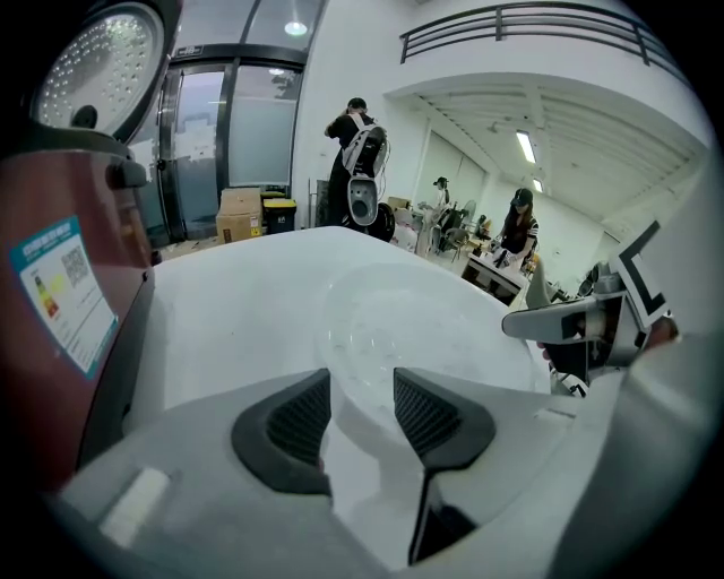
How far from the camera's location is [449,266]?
10.057 feet

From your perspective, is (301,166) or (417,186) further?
(417,186)

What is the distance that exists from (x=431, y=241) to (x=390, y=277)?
3.545 m

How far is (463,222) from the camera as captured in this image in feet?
12.997

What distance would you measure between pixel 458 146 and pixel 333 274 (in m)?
4.731

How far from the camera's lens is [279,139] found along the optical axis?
1.771 m

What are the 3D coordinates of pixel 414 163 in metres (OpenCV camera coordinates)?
(1.030, -2.312, 2.684)

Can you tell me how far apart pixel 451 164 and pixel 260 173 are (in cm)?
397.5

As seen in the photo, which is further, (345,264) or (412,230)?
(412,230)

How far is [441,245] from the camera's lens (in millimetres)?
3613

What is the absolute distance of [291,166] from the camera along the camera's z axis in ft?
6.704

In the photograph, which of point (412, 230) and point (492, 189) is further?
point (492, 189)

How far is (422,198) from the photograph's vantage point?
3300mm

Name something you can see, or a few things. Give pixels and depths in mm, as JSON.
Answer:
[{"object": "tray", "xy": [419, 329], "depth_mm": 156}]

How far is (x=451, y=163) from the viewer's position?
317.0cm

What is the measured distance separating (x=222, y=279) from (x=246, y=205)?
1993 millimetres

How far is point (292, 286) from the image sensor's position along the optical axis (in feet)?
0.805

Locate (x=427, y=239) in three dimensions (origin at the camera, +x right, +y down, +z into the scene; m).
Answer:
(1.222, -0.873, 2.898)
